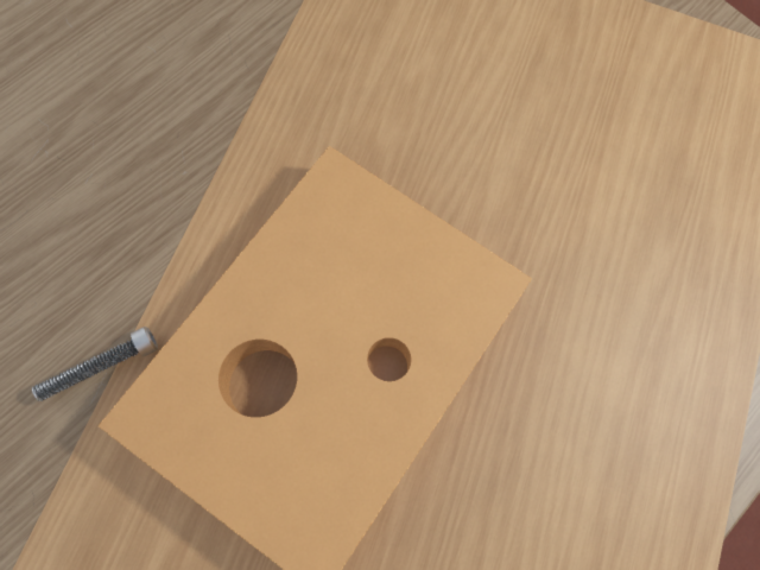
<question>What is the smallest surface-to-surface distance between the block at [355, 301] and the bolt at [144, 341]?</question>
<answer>approx. 1.0 centimetres</answer>
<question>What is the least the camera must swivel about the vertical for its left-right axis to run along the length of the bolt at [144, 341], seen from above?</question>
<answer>approx. 29°</answer>
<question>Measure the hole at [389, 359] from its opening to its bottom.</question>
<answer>approx. 2.3 centimetres</answer>
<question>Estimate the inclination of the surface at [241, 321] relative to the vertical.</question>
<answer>approx. 90°</answer>
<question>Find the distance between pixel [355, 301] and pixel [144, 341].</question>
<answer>approx. 12.0 centimetres</answer>
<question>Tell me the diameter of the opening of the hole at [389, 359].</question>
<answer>approx. 2.4 centimetres</answer>
